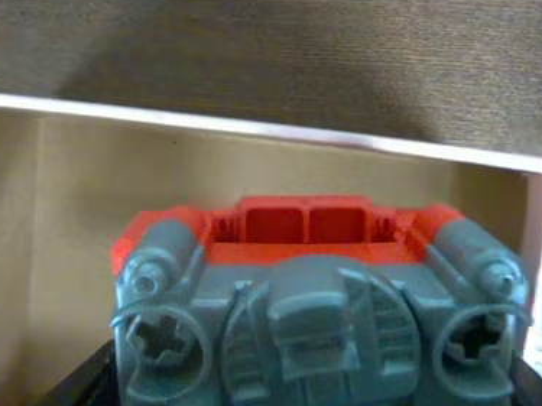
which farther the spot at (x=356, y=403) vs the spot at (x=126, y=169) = the spot at (x=126, y=169)
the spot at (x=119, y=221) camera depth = 21.5 centimetres
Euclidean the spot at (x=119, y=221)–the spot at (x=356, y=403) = 16.5 centimetres
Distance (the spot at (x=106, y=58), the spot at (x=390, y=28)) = 12.4 centimetres
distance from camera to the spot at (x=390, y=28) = 18.8 centimetres
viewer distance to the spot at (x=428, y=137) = 19.0 centimetres
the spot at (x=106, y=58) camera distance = 20.9 centimetres
